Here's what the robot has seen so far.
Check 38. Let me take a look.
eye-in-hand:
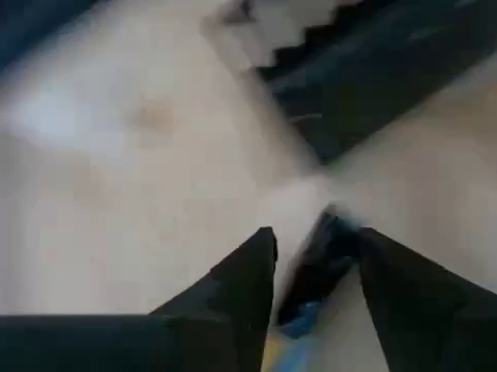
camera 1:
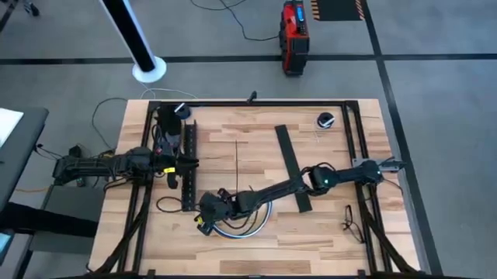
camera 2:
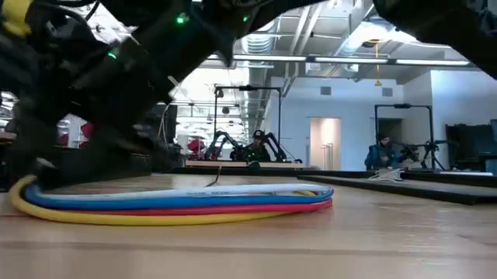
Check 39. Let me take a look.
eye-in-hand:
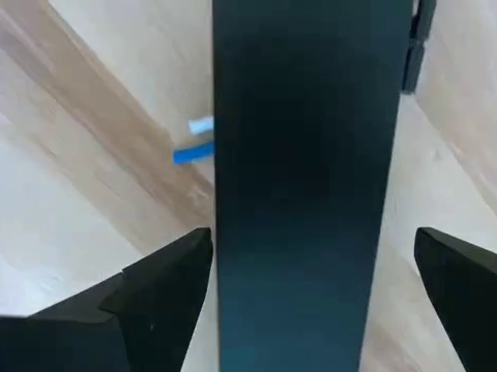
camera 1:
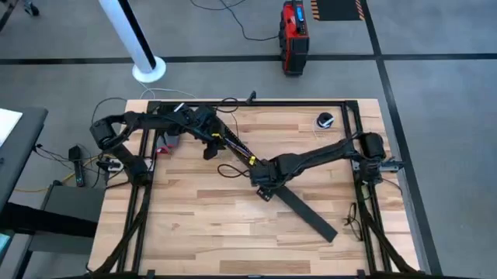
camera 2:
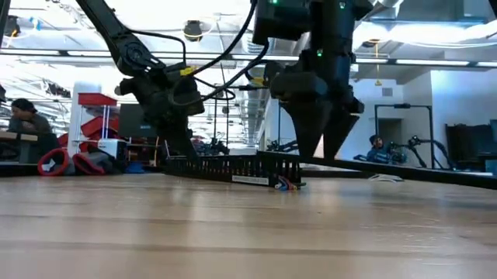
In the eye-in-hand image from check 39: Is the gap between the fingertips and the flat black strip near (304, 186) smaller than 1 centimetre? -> Nope.
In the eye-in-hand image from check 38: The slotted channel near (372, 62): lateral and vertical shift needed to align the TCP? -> Right by 1.9 centimetres / up by 5.6 centimetres.
